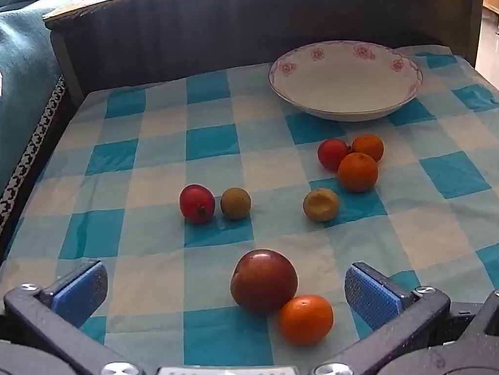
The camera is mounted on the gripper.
### In a horizontally flipped copy of this image, which side of the small red fruit at x=197, y=203 would the yellowish fruit at x=320, y=204 be on, left or right?
left

### If this photo were rotated 90 degrees counterclockwise, would the yellowish fruit at x=320, y=204 be below or above the small red fruit at x=197, y=203?
above

### After rotating the image 180 degrees, would the large dark red fruit at x=263, y=280 be shown higher than the small red fruit at x=197, y=203?
yes

